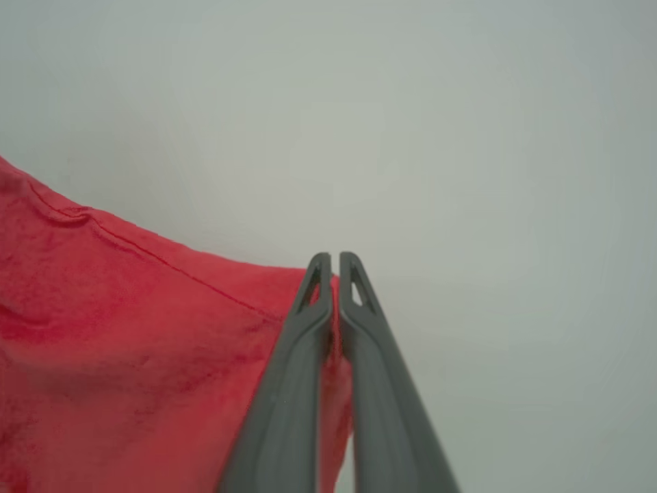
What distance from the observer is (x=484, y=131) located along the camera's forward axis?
0.335 m

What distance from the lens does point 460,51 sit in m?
0.338

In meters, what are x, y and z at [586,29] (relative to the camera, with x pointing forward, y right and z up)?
(0.310, 0.251, 0.212)

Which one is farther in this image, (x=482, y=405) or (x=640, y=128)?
(x=482, y=405)

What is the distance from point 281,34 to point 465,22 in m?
0.199

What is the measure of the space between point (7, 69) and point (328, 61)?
1.328ft

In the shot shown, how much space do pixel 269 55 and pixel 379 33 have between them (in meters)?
0.123

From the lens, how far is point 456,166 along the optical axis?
346 mm

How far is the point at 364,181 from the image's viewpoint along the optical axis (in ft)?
1.119

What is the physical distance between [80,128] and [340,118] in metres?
0.315

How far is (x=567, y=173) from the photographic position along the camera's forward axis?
1.055 ft

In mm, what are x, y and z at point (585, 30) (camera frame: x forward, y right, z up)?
(310, 250, 210)

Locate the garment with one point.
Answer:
[86, 329]

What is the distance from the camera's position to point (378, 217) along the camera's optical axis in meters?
0.354

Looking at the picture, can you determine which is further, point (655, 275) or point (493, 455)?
point (493, 455)

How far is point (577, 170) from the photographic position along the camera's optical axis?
1.046 ft

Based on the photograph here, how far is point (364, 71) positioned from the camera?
0.362 meters
